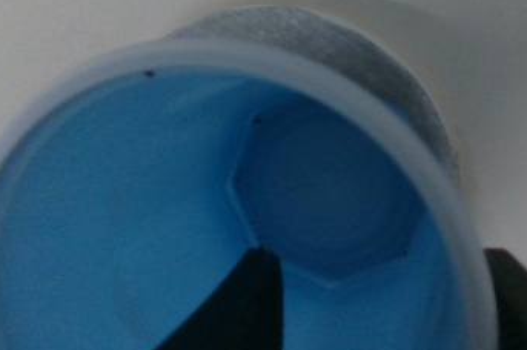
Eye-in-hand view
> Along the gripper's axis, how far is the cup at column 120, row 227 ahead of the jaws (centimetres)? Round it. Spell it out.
Two centimetres
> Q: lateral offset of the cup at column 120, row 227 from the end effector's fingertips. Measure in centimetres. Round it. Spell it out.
Five centimetres to the left
